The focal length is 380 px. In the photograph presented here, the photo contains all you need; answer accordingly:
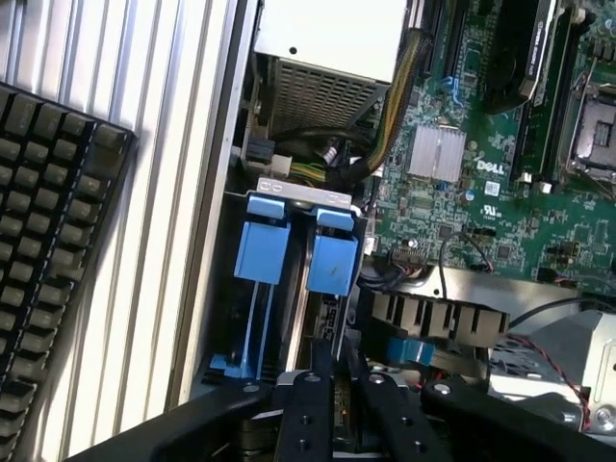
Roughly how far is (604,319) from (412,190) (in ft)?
0.54

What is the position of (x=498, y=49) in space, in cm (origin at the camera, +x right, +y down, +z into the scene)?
(15.3, -14.9, 30.0)

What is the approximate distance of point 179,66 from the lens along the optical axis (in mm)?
319

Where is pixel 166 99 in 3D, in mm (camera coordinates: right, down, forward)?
(-119, -115, 319)

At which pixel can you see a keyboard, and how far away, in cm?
(48, 241), 28.5 cm

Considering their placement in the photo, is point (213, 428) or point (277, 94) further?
point (277, 94)

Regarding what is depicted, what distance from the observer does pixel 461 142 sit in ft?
1.04

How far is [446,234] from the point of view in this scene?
33.0cm

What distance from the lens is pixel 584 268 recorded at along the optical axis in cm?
34.9

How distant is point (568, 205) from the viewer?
344mm

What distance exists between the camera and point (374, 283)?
0.31 metres

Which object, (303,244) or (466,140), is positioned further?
(466,140)

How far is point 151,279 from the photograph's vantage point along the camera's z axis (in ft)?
1.07

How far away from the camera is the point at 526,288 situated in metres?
0.35

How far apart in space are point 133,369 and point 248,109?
261 millimetres

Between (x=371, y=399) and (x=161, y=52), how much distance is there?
32.6 cm

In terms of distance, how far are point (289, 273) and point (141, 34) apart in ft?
0.84

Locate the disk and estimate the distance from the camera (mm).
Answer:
(327, 323), 188 mm

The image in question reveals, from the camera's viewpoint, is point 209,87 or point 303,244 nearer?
point 303,244
